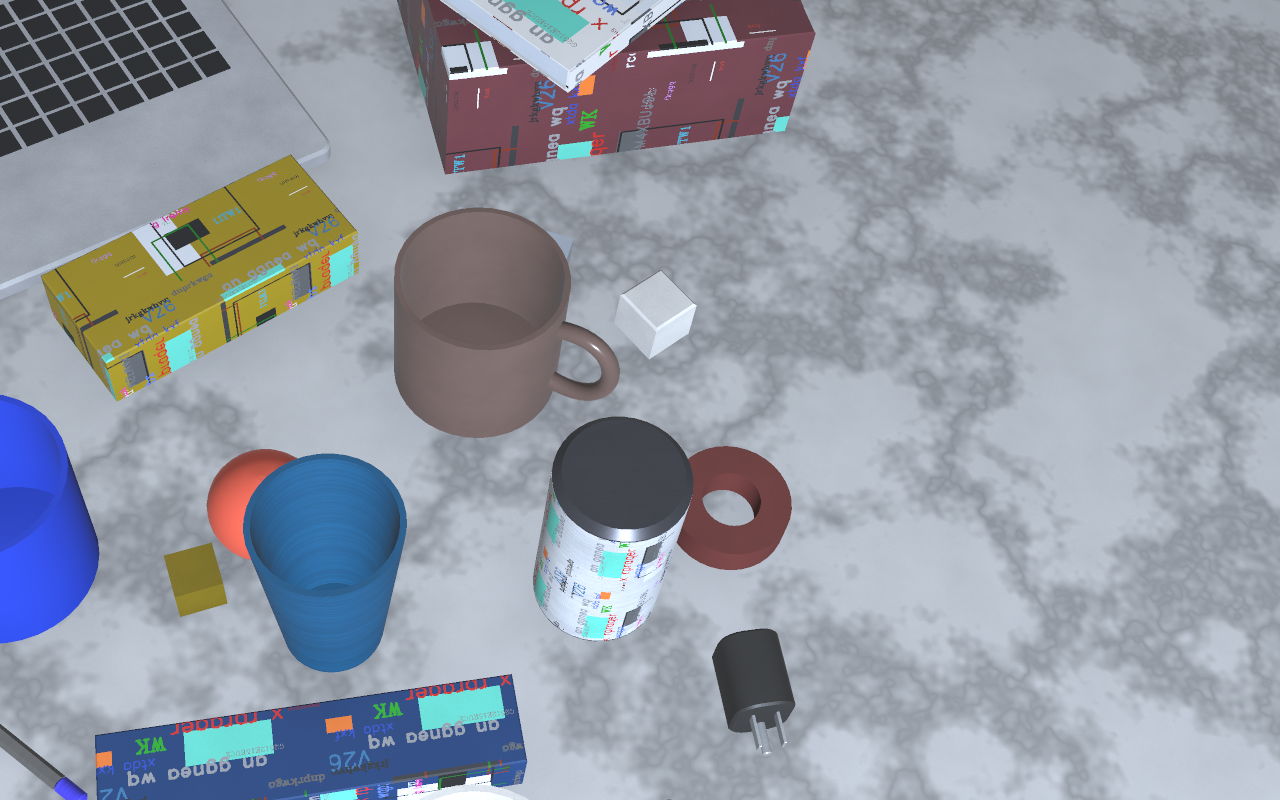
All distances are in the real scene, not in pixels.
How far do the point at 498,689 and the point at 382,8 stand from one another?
0.49 metres

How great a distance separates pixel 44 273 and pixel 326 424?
182 mm

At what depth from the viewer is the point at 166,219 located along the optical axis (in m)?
0.85

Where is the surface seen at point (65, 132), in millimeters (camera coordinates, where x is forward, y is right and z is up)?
(907, -338, 157)

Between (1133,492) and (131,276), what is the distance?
1.880ft

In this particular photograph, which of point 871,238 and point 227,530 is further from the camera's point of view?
point 871,238

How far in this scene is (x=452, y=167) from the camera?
93.9 centimetres

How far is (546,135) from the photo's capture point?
0.94 metres

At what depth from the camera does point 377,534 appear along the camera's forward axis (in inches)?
29.00

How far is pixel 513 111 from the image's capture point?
0.91m

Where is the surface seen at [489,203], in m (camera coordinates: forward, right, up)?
(0.937, -0.091, 0.119)

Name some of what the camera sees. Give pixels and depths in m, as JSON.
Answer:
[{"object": "box", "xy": [202, 275], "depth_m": 0.834}]

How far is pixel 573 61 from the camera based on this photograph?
0.86 m

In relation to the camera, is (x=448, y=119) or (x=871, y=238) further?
(x=871, y=238)

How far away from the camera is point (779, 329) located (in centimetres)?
91.6

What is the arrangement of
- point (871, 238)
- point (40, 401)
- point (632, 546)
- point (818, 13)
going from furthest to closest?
point (818, 13) → point (871, 238) → point (40, 401) → point (632, 546)

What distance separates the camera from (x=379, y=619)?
734 mm

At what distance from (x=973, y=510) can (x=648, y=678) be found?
21.5cm
